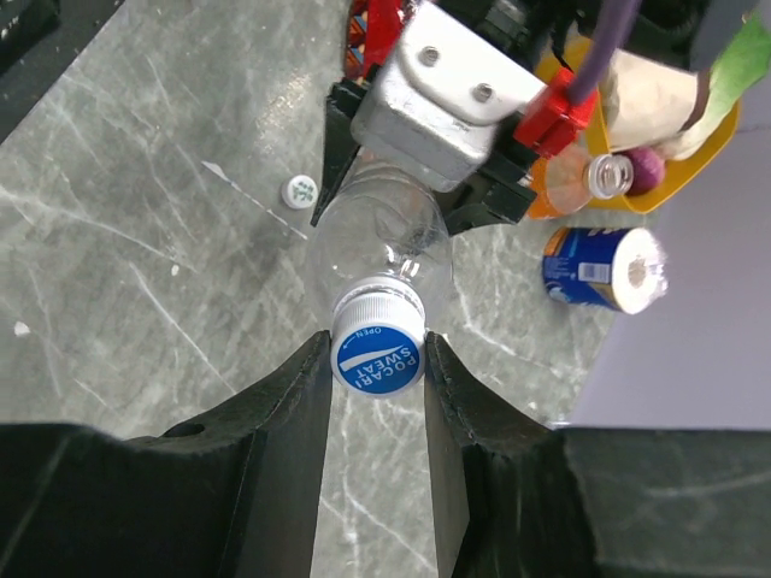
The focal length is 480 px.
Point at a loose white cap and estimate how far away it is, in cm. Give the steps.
Position in the image: (298, 190)
Opposite edges: (299, 175), (299, 210)
Size in pixels = 210 − 175 = 35 px
Real size ≈ 3.0 cm
Depth = focal length × real size ÷ size in pixels = 480 × 3.0 ÷ 35 = 41.1 cm
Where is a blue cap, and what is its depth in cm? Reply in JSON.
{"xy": [377, 349], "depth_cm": 13.3}
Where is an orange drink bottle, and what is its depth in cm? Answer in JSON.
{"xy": [565, 183], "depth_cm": 34.2}
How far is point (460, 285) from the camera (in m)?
0.550
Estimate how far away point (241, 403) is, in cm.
9.0
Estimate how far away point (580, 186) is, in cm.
33.9
